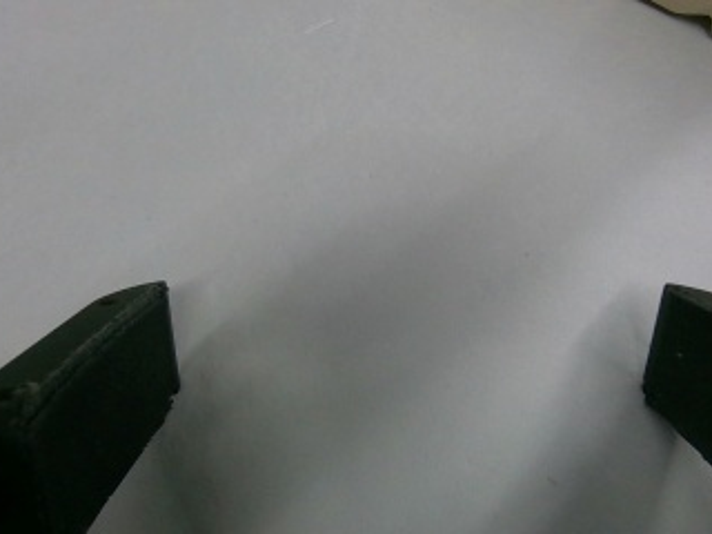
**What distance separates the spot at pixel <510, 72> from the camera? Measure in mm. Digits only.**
135

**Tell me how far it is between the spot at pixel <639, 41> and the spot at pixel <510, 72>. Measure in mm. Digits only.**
41

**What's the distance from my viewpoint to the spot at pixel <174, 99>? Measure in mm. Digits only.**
134

